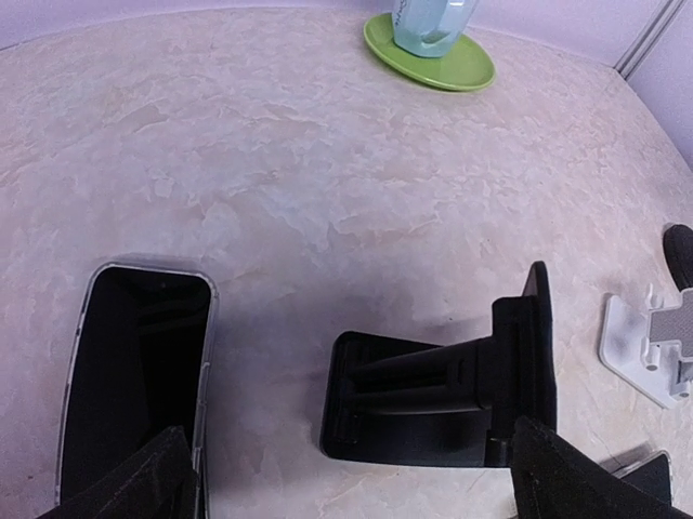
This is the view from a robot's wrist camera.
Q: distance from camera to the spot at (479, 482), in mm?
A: 186 millimeters
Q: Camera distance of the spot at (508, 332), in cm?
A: 12 centimeters
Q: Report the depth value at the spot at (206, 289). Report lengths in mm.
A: 185 millimeters
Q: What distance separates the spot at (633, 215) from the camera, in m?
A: 0.34 meters
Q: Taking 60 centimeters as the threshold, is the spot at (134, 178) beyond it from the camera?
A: no
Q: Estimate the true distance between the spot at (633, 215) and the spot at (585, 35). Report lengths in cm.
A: 42 centimeters
